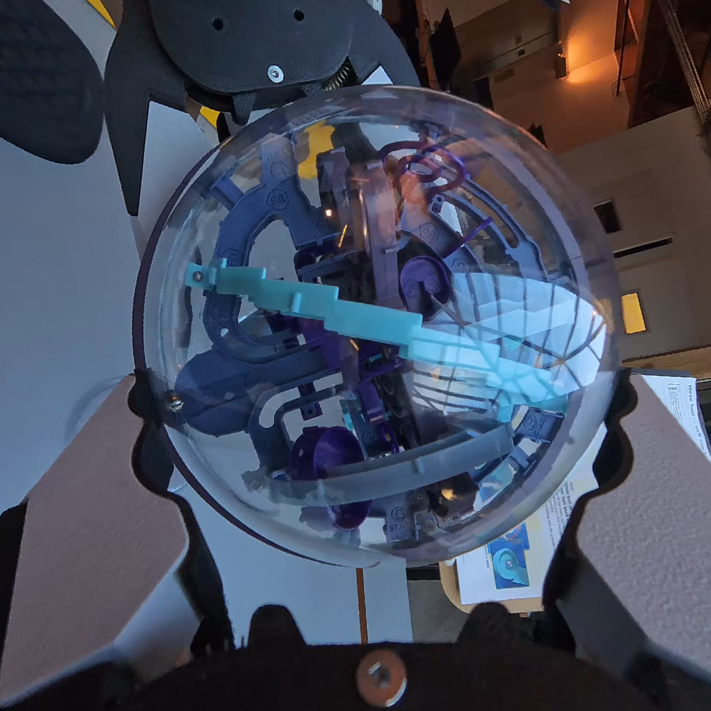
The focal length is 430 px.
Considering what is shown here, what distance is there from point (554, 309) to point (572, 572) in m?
0.069

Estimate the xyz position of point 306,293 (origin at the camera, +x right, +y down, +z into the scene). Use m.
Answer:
(-0.012, -0.015, 0.110)

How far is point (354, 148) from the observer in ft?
0.424

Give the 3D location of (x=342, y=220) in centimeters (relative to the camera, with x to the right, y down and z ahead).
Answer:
(-0.3, -3.8, 12.7)

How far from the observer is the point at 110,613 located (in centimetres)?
6.2

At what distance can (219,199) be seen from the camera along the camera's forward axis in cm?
13.6

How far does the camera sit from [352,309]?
11.2cm

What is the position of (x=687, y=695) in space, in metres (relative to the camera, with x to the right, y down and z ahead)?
(0.041, 0.042, 0.046)

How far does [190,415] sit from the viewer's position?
126mm

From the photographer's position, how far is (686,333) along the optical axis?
3.949m

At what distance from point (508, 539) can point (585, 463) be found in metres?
0.147

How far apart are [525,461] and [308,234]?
90 mm

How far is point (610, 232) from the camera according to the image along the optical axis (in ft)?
14.732

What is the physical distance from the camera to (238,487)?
0.123 m

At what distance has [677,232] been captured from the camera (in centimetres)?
420.4
